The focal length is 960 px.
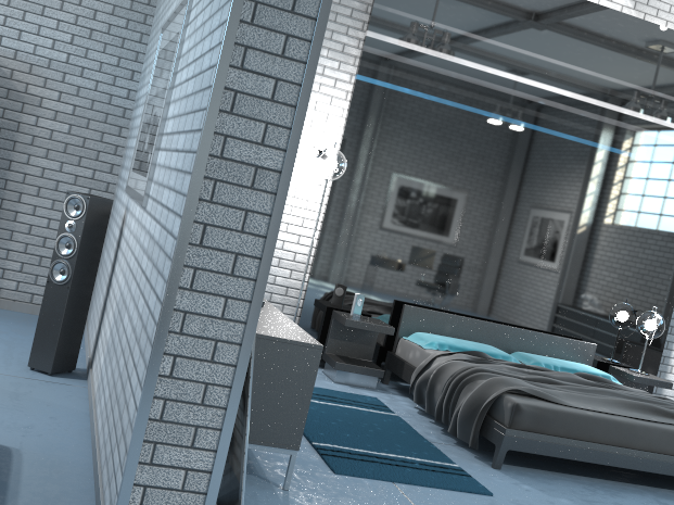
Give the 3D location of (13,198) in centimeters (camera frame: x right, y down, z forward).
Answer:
(-237, -40, 721)

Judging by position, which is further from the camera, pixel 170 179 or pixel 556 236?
pixel 556 236

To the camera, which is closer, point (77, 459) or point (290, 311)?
point (77, 459)

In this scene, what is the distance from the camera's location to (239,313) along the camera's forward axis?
3.14 m

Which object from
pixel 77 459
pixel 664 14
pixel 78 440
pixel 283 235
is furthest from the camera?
pixel 664 14

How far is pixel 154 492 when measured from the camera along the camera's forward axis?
3.13 metres

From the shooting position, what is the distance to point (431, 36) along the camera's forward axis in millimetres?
7749

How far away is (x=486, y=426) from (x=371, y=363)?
6.14ft

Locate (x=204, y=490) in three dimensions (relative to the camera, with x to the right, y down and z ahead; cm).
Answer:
(-43, 78, 317)

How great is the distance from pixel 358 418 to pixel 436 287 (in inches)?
81.9

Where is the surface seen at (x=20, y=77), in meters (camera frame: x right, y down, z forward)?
(-2.30, -1.27, 7.13)

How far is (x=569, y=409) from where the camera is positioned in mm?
5867

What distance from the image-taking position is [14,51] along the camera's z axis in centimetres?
710

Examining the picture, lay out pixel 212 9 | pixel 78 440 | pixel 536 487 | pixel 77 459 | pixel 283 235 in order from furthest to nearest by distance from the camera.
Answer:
pixel 283 235
pixel 536 487
pixel 78 440
pixel 77 459
pixel 212 9

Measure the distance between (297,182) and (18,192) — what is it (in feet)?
6.88

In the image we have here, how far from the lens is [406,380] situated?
7.31m

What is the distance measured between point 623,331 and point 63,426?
18.0ft

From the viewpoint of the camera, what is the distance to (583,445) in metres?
5.81

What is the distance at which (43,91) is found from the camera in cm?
718

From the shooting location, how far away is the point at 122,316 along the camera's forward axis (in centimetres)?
445

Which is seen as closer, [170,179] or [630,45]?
[170,179]

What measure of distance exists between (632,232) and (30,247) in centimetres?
503

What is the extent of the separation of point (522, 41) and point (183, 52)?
4.37 metres
